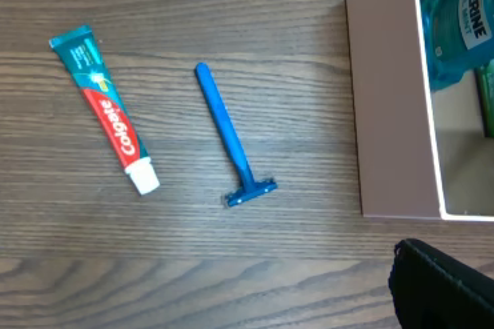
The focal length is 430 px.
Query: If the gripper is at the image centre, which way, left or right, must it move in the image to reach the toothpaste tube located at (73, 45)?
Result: Left.
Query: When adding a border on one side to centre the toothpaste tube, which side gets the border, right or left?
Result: Left.
